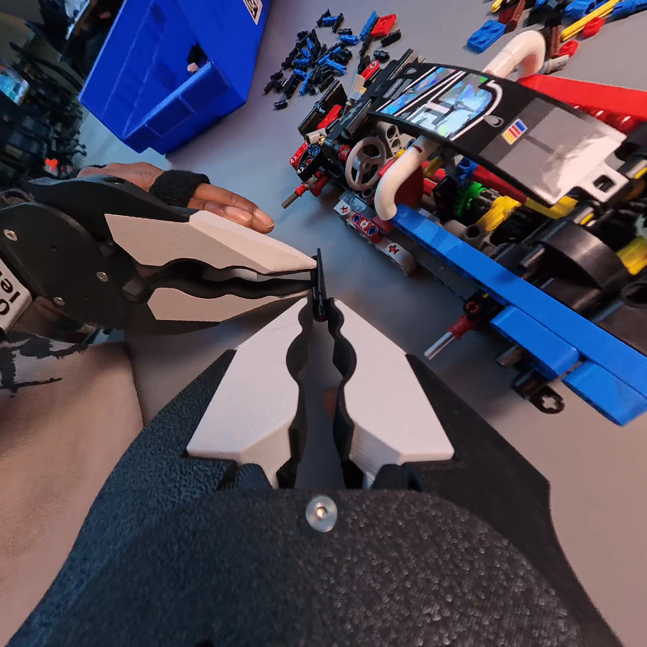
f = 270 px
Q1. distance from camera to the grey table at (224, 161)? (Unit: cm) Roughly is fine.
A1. 32

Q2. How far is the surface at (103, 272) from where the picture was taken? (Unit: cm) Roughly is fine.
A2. 15

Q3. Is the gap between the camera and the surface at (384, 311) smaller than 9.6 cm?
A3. no

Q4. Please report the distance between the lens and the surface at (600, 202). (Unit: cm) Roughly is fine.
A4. 7

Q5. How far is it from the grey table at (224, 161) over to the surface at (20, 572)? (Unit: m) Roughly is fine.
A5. 0.37

